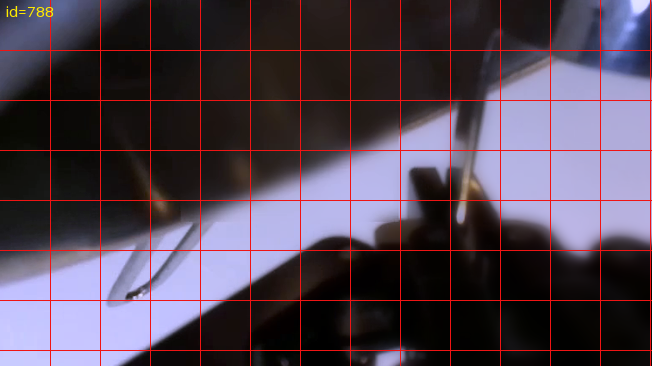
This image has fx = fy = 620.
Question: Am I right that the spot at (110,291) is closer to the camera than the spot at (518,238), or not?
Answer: No.

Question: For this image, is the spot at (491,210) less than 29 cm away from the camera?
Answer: Yes.

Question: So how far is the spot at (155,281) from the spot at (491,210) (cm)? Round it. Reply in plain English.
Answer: The distance from the spot at (155,281) to the spot at (491,210) is 38 cm.

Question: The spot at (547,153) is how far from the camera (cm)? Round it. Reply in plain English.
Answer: The range from the camera to the spot at (547,153) is 48 cm.

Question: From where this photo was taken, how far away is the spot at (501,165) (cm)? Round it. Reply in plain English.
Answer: The distance between the lens and the spot at (501,165) is 48 cm.

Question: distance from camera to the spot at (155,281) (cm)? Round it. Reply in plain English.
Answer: The z-distance from the camera to the spot at (155,281) is 48 cm.

